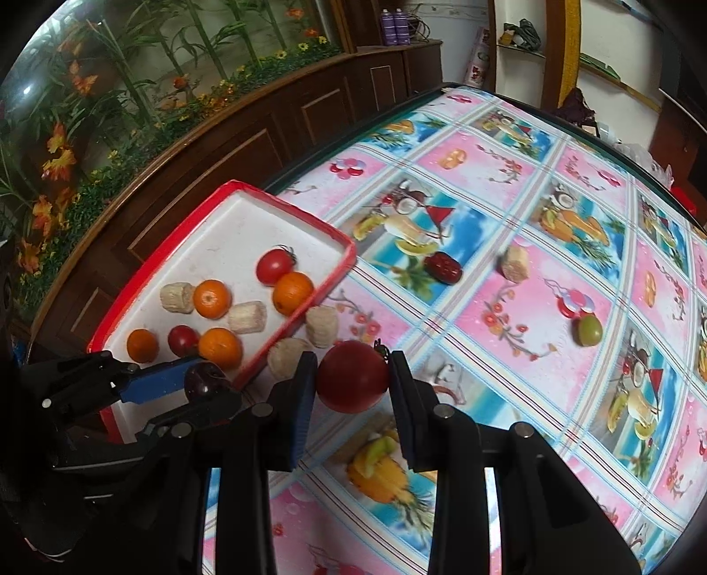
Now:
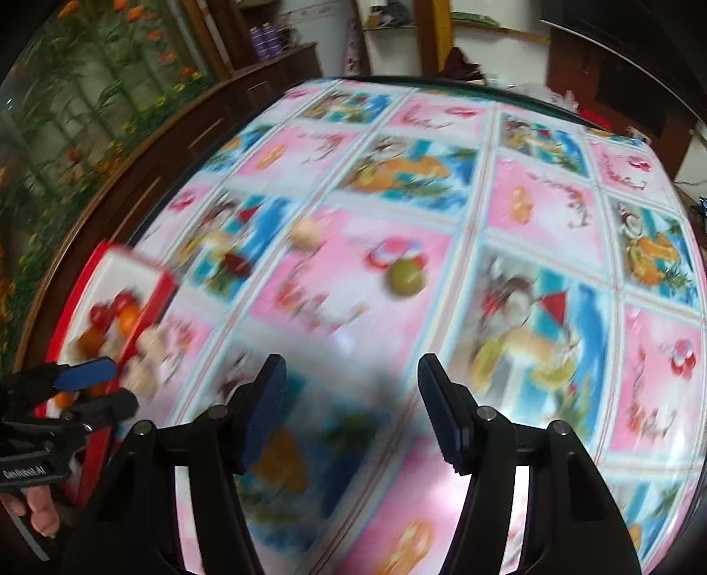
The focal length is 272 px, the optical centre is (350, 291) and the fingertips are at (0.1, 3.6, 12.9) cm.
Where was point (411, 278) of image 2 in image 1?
[596, 333]
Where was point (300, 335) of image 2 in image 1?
[504, 358]
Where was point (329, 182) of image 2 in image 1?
[520, 213]
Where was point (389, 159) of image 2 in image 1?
[565, 208]
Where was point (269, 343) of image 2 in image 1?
[475, 359]
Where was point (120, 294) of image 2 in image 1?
[276, 251]
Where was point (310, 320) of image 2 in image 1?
[513, 347]
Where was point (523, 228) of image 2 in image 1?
[649, 310]
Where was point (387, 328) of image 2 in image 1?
[567, 369]
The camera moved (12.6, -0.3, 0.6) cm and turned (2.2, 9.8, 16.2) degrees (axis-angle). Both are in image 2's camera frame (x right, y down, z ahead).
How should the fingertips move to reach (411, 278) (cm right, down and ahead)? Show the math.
In image 1: (596, 333)
Lens distortion: too large to triangulate
Depth ≈ 16.6 cm
Right of the camera = (x − centre x) × depth / focal length = (411 − 350) × 16.6 / 272 = 3.7 cm
Down from the camera = (y − centre y) × depth / focal length = (278 − 291) × 16.6 / 272 = -0.8 cm
Offset = (right, down, depth) − fingertips = (3.7, -0.8, 16.6) − (0.1, 3.6, 12.9) = (3.6, -4.4, 3.7) cm
Between the fingers? no
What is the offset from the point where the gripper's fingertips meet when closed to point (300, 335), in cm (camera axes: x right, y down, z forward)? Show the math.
In image 1: (504, 358)
Lens distortion: too large to triangulate
Depth ≈ 18.2 cm
Right of the camera = (x − centre x) × depth / focal length = (300 − 350) × 18.2 / 272 = -3.3 cm
Down from the camera = (y − centre y) × depth / focal length = (335 − 291) × 18.2 / 272 = 2.9 cm
Offset = (right, down, depth) − fingertips = (-3.3, 2.9, 18.2) − (0.1, 3.6, 12.9) = (-3.4, -0.7, 5.3) cm
Between the fingers? no
